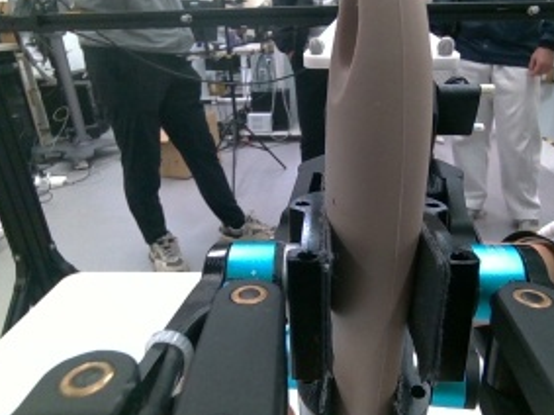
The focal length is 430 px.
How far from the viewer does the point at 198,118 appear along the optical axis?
1691mm

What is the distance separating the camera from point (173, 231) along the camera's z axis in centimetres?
218.6

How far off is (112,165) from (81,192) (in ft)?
1.715

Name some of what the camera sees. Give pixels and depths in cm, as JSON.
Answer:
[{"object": "spoon handle", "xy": [378, 171], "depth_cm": 7.6}]

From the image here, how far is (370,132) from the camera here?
7.5cm

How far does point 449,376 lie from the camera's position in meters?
0.082

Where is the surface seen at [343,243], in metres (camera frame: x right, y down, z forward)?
(0.015, 0.008, 0.094)

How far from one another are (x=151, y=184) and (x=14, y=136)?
0.531 meters

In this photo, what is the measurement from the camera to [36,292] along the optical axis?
137.0cm

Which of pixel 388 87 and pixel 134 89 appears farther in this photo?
pixel 134 89

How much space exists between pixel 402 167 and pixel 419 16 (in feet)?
0.085

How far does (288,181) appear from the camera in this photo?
2807mm

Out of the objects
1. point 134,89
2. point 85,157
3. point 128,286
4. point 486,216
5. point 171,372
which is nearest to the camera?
point 171,372

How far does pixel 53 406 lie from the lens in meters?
0.052

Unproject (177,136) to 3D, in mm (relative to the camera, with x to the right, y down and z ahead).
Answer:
(-381, -277, 1698)

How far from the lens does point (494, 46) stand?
1.631 metres

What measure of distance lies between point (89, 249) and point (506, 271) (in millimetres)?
2207

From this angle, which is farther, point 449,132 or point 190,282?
point 190,282
